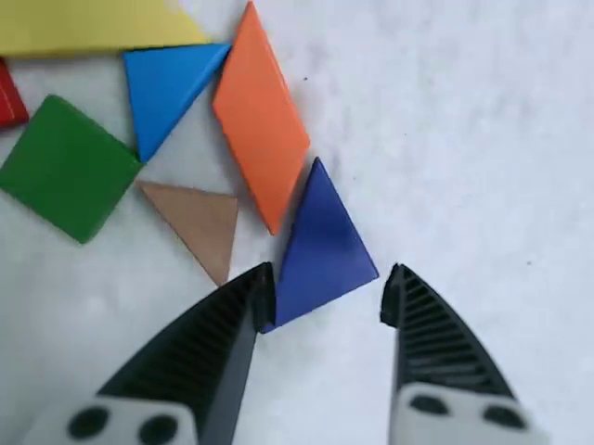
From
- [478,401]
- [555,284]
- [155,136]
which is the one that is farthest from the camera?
[555,284]

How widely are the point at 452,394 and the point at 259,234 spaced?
0.306 ft

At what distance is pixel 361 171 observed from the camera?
0.151 metres

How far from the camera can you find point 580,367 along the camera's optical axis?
0.162 m

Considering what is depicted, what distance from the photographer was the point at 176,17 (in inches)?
5.29

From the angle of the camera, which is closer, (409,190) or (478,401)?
(478,401)

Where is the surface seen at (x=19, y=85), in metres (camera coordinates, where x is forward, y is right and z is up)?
(0.146, -0.100, 0.048)

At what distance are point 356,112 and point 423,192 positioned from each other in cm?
3.8

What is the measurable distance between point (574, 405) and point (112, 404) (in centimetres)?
17.0

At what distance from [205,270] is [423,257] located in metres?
0.080

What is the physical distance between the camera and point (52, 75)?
0.478ft

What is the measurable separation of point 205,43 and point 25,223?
9.3 cm

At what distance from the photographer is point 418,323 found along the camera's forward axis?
0.329ft

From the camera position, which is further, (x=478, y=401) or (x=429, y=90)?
(x=429, y=90)

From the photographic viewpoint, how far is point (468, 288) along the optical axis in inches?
6.19

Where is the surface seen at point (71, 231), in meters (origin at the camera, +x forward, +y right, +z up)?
(0.144, -0.080, -0.003)

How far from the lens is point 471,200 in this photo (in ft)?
0.501

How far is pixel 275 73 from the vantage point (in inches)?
5.38

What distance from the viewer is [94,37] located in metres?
0.135

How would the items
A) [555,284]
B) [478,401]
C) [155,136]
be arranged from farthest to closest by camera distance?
[555,284] > [155,136] > [478,401]

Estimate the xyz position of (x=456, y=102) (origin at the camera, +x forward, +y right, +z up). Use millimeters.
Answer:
(148, 53, 43)

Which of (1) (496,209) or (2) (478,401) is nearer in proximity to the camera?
(2) (478,401)
